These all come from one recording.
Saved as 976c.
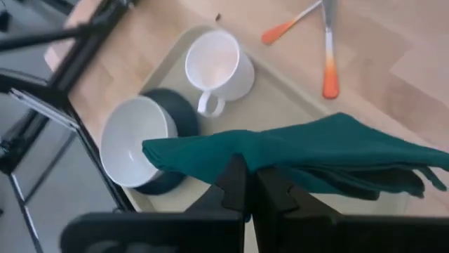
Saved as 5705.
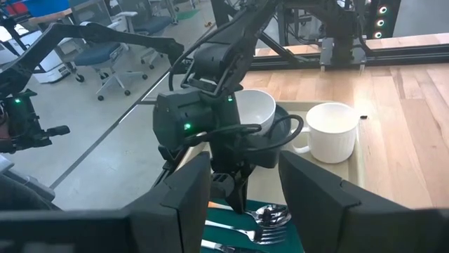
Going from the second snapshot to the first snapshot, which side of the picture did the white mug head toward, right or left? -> Left
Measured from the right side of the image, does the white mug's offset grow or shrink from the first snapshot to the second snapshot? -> Shrink
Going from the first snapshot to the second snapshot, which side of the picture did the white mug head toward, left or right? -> Right
